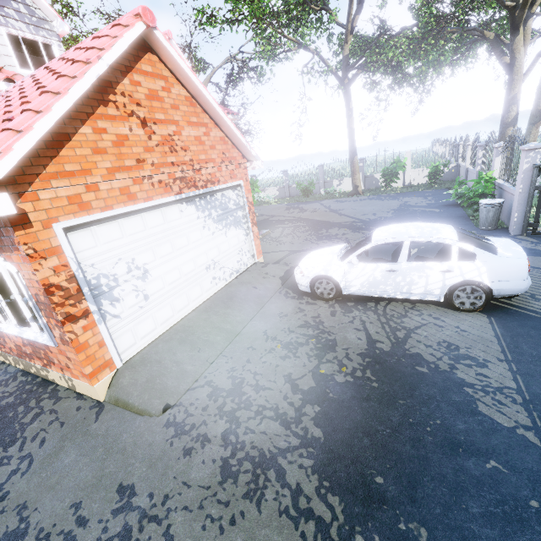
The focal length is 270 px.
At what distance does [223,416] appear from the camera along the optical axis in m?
3.85

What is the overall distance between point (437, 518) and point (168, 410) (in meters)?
3.48

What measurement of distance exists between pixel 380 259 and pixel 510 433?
441cm

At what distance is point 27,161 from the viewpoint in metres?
3.53

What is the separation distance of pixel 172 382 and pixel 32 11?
468 inches

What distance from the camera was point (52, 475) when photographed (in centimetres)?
342

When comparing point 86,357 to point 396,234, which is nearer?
point 86,357

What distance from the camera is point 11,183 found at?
3391 mm

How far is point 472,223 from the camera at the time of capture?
10.1m

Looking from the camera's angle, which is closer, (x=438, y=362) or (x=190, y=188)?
(x=438, y=362)

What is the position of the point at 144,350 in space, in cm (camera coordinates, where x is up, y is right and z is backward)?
(-151, -237, -510)

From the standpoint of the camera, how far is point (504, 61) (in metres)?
12.5

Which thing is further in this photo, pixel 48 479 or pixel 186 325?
pixel 186 325

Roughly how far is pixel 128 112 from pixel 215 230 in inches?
123

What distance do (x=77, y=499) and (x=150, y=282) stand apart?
3.30m

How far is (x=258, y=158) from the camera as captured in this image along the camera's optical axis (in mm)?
8203

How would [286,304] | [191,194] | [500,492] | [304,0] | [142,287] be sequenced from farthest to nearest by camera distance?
[304,0] → [286,304] → [191,194] → [142,287] → [500,492]

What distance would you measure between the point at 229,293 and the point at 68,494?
452cm

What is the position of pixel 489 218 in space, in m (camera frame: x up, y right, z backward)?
(1.73, 7.28, -8.98)

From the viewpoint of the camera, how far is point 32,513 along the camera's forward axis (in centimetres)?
304

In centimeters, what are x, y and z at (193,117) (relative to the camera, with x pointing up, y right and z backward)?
(349, -176, -615)

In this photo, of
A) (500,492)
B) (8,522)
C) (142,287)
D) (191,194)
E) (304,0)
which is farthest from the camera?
(304,0)

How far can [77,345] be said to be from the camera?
13.5ft
